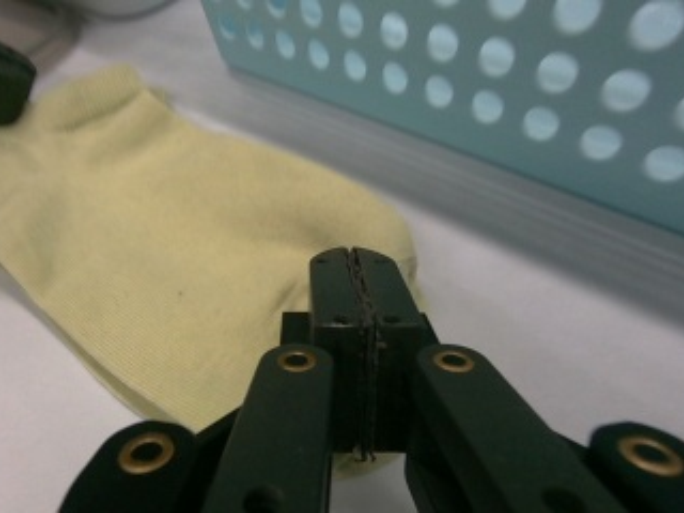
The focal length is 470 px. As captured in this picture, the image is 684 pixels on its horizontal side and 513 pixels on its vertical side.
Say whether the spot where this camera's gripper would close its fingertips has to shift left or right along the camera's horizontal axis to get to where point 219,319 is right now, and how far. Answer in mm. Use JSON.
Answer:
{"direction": "left", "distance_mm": 30}

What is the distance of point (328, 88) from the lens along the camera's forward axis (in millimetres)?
166

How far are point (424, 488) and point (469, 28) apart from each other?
0.10m

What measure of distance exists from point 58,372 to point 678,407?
151mm

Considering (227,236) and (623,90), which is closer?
(623,90)

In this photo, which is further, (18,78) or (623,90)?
(18,78)

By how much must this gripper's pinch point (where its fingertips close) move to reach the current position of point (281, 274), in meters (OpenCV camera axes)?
(-0.016, -0.002, 0.003)

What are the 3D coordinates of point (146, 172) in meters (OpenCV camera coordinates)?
(-0.067, -0.029, 0.155)

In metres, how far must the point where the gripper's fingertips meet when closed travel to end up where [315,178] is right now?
0.03

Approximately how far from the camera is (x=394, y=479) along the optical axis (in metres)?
0.09

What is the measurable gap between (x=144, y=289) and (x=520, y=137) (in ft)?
0.36

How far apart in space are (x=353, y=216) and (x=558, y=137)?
0.06m

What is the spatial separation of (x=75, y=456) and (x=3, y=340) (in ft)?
0.15

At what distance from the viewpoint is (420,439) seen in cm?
7.1

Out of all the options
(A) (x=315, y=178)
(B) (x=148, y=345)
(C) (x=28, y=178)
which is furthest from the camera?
(C) (x=28, y=178)

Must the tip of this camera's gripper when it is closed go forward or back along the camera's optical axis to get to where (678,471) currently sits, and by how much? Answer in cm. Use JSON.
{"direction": "back", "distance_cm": 5.9}

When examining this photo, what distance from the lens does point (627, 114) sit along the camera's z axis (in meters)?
0.11

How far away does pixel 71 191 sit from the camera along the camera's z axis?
0.15 m

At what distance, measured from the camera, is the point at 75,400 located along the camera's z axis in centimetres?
11.6

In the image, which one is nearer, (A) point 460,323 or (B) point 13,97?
(A) point 460,323

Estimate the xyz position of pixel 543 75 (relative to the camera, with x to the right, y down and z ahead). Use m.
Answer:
(0.049, -0.044, 0.115)

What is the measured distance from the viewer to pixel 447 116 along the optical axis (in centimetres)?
14.3

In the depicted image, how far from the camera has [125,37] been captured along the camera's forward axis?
221 mm

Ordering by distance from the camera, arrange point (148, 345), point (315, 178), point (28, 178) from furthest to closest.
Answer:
point (28, 178) > point (315, 178) > point (148, 345)

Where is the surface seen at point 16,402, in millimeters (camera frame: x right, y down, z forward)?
(-87, 39, 117)

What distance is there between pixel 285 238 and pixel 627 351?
0.284 feet

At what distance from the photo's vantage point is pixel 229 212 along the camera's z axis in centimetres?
13.2
